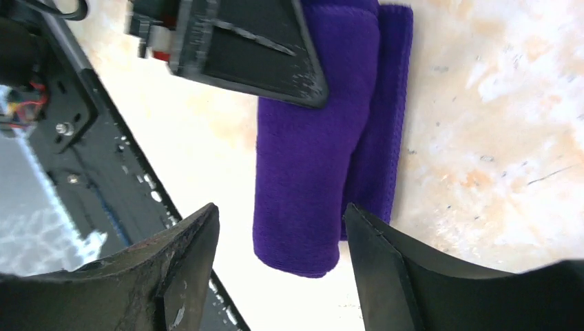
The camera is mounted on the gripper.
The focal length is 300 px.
Measured left/right from the fingertips, the pinched purple towel at pixel (329, 147) sits 2.5 centimeters right.
